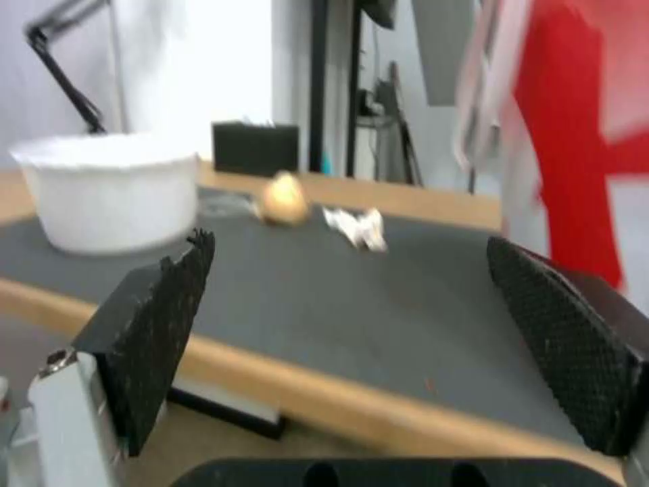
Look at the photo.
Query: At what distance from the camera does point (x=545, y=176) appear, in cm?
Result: 25.1 cm, roughly.
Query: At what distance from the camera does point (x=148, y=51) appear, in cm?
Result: 98.9 cm, roughly.
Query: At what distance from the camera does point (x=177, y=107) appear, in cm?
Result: 100.0 cm, roughly.
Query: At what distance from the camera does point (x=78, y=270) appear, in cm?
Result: 38.8 cm, roughly.
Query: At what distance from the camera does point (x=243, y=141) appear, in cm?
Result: 82.3 cm, roughly.
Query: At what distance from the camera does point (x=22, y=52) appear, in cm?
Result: 105.6 cm, roughly.
